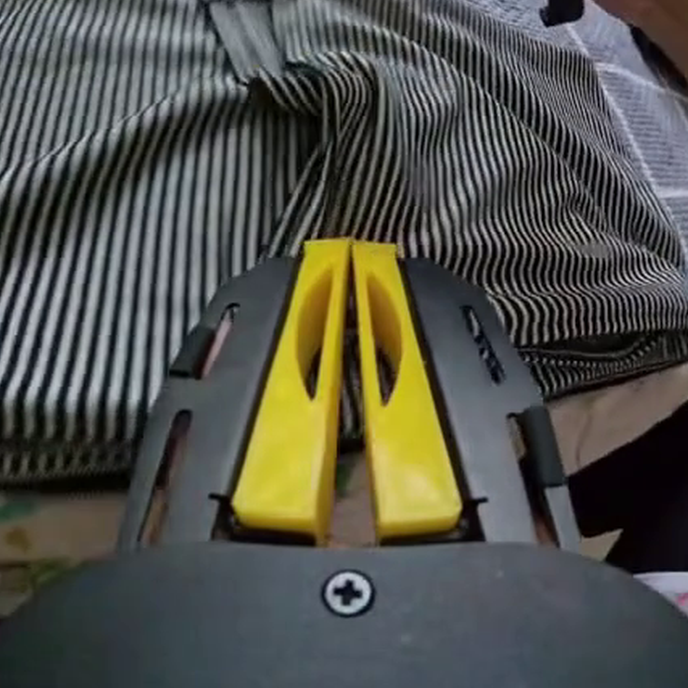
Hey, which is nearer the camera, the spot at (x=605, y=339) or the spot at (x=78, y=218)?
spot at (x=78, y=218)
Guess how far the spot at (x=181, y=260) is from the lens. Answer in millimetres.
168
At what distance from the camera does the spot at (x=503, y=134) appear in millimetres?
241
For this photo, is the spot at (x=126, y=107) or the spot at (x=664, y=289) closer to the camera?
spot at (x=126, y=107)
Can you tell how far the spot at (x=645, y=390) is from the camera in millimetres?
288
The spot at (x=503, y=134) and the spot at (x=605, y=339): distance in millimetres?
135
